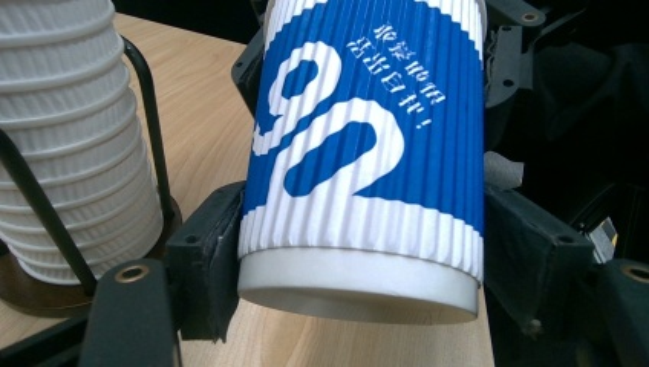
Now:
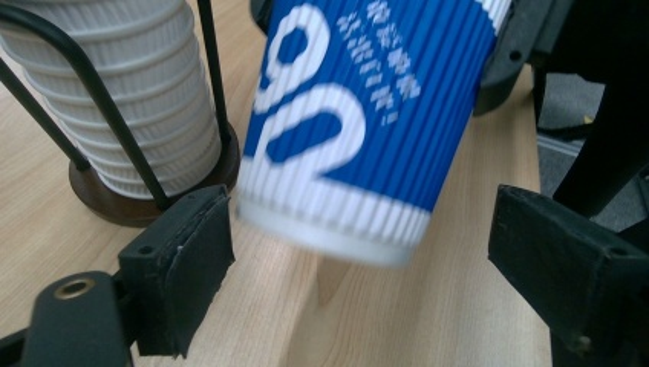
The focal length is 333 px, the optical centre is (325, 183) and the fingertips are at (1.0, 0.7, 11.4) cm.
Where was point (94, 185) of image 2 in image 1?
[11, 273]
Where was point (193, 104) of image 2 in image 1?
[132, 184]
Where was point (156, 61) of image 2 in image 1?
[91, 146]
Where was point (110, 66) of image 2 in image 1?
[40, 151]
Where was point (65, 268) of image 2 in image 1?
out of view
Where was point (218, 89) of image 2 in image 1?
[160, 165]
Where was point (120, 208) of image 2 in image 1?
[39, 297]
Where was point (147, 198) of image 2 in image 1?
[73, 283]
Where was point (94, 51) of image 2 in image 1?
[22, 137]
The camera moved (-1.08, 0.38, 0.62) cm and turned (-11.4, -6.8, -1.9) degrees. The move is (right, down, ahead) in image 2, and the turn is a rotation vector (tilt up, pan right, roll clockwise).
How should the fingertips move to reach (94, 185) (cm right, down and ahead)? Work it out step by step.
Same point in image 1: (11, 273)
Lens distortion: small
Without the rotation = (11, 273) rotated by (11.4, 6.8, 1.9) degrees = (84, 191)
Shift in x = 84 - 94 = -10 px
Pixels from centre = 84 - 325 = -241 px
Depth = (focal length * move right - pixels from centre * move ahead) / shift = (333 * (-1.08) - (-241) * 0.62) / (-10) = (-359.64 - (-149.42)) / (-10) = -210.22 / (-10) = 21.0 cm
Right of the camera: about -14.7 cm
Down from the camera: about 0.1 cm
Offset = (right, down, depth) - fingertips = (-14.7, 0.1, 21.0) - (1.0, 0.7, 11.4) = (-15.7, -0.6, 9.6) cm
Between the fingers? no
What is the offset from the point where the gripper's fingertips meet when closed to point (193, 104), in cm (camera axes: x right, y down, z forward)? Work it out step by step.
Same point in image 1: (132, 184)
Lens distortion: small, but the point shifts too little to triangulate reliably
Depth: about 17.7 cm
Right of the camera = (x - centre x) * depth / focal length = (193 - 325) * 17.7 / 333 = -7.0 cm
Down from the camera = (y - centre y) * depth / focal length = (104 - 183) * 17.7 / 333 = -4.2 cm
Offset = (right, down, depth) - fingertips = (-7.0, -4.2, 17.7) - (1.0, 0.7, 11.4) = (-8.0, -4.9, 6.3) cm
Between the fingers? no
